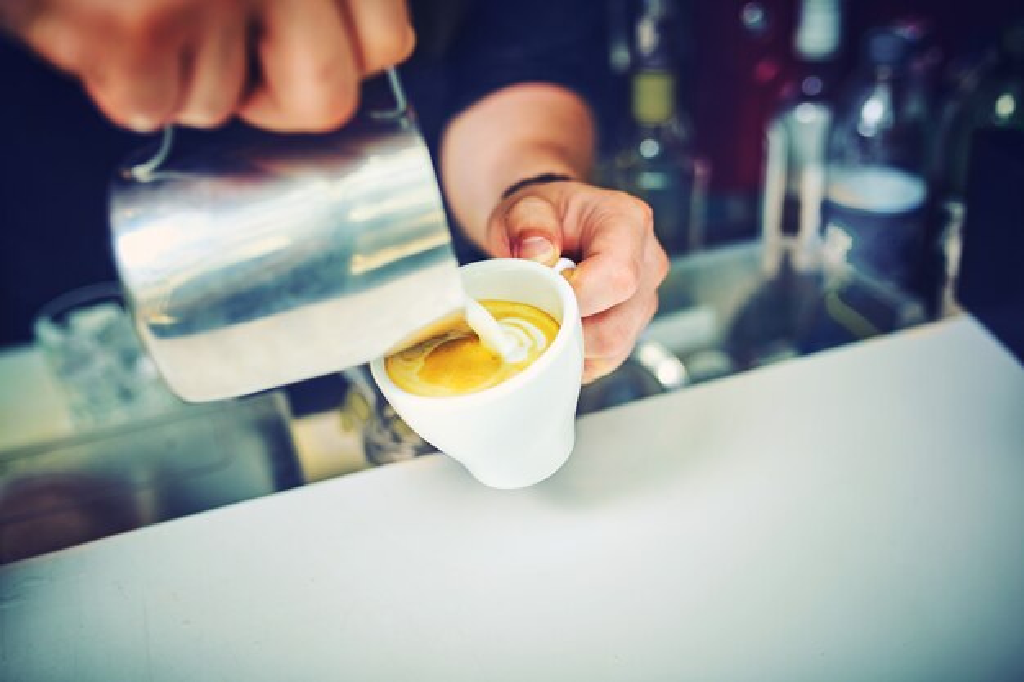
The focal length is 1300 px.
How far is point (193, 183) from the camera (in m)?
0.458
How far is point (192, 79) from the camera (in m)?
0.451
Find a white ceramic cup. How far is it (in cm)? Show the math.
Pixel: (516, 404)
Opposite edges: (478, 480), (561, 260)
Span in the image = sqrt((561 - 478)**2 + (480 - 260)**2) = 235 px
True span ~ 8.9 cm
Distance = focal length * true span / span in the image = 1300 * 8.9 / 235 = 49.2 cm
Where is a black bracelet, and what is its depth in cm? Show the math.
Pixel: (535, 182)
Opposite edges: (503, 192), (570, 175)
Span in the image = sqrt((570 - 503)**2 + (192 - 175)**2) = 69 px
True span ~ 3.5 cm
Distance = focal length * true span / span in the image = 1300 * 3.5 / 69 = 65.9 cm
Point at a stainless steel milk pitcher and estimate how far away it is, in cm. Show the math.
Pixel: (283, 252)
Opposite edges: (126, 291), (444, 213)
Span in the image = sqrt((444 - 126)**2 + (291 - 213)**2) = 327 px
True span ~ 11.4 cm
Distance = focal length * true span / span in the image = 1300 * 11.4 / 327 = 45.3 cm
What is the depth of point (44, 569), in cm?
54.7
